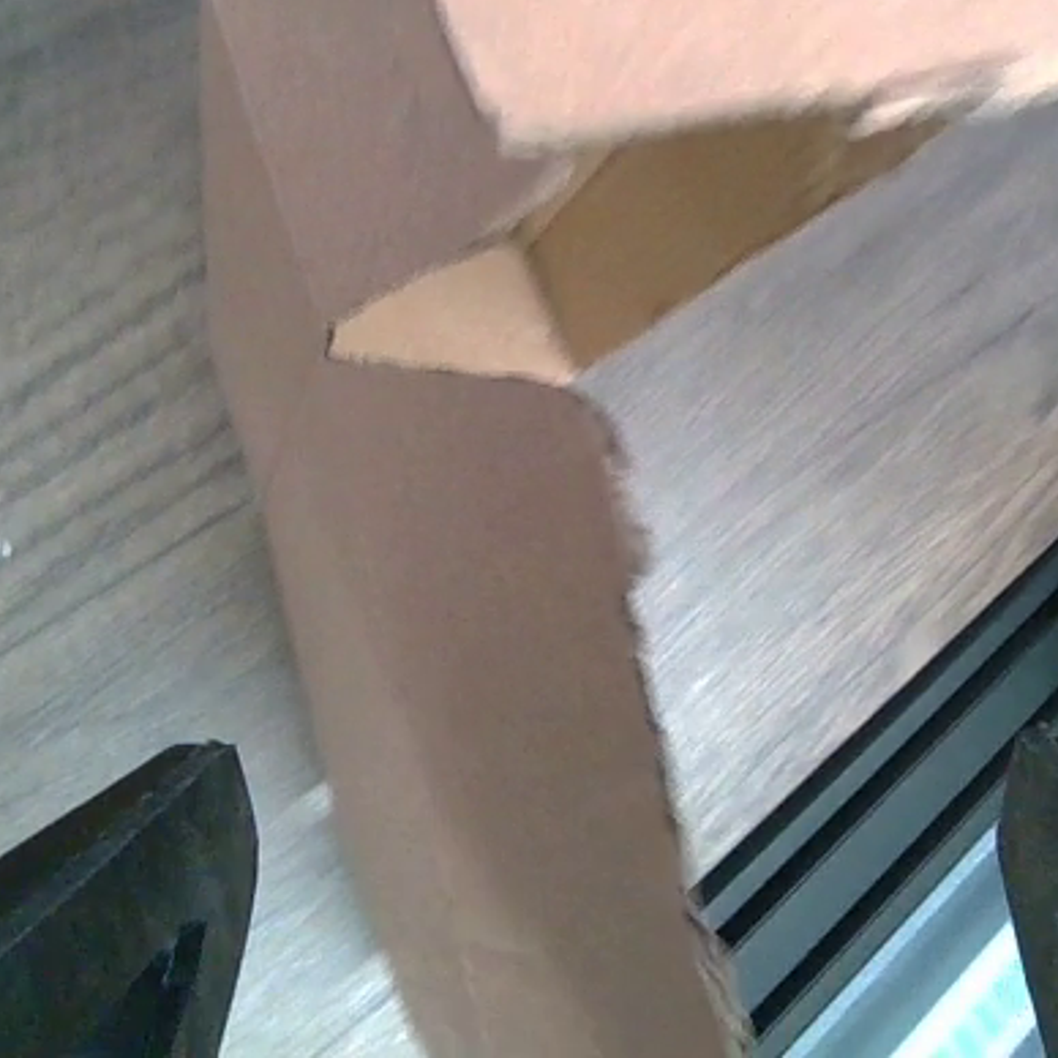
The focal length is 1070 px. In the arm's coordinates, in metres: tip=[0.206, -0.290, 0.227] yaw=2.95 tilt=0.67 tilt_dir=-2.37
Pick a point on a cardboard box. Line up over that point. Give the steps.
Cardboard box: at (552, 47)
Spot straight below the gripper: (305, 612)
Error right in the picture ≈ -0.016 m, after correcting for the viewing angle (in raw pixels, the point is right of the landing spot)
Error up in the picture ≈ 0.057 m
Picture right, in the arm's axes = (cos(yaw), sin(yaw)) = (cos(2.95), sin(2.95)) = (-0.982, 0.190)
Picture up, in the arm's axes = (-sin(yaw), cos(yaw)) = (-0.190, -0.982)
Move = error right × picture right + error up × picture up = -0.016 × (-0.982, 0.190) + 0.057 × (-0.190, -0.982) = (0.005, -0.059) m
New position = tip + move = (0.206, -0.290) + (0.005, -0.059) = (0.211, -0.349) m
Length of the move = √(0.005² + (-0.059)²) = 0.059 m
Already lined up (within 0.02 m)? 0.059 ≥ 0.02, so no
